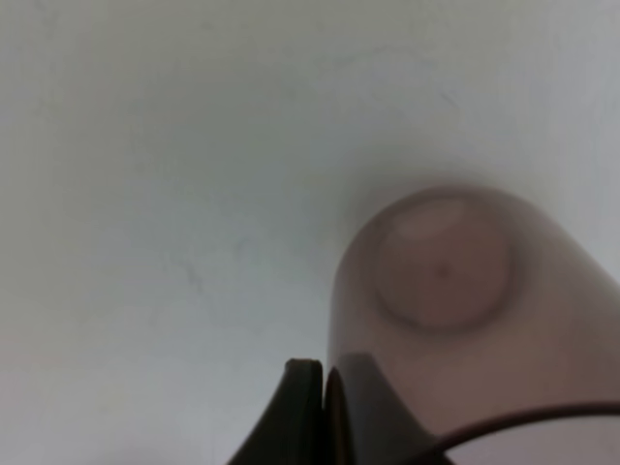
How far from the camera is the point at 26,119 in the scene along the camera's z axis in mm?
184

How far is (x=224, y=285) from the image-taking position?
20.4cm

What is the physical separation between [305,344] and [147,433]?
0.263 feet

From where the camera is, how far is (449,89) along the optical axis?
168 mm

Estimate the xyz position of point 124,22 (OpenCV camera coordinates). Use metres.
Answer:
(-0.052, -0.059, 0.168)

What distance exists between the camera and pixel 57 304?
0.215 meters

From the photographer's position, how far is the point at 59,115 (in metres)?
0.183

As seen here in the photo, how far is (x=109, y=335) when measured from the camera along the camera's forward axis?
0.717 feet

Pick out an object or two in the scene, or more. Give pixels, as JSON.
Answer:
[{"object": "cup", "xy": [455, 290]}]

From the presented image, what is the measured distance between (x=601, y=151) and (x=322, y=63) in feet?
0.276

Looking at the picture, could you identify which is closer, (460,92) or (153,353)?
(460,92)

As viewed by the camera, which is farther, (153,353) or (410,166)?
(153,353)

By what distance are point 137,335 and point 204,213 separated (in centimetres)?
5.8

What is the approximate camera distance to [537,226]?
0.185 metres

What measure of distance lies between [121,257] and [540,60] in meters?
0.145

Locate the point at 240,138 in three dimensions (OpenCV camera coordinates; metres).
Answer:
(-0.021, -0.028, 0.180)

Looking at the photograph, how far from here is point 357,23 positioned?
0.533 ft
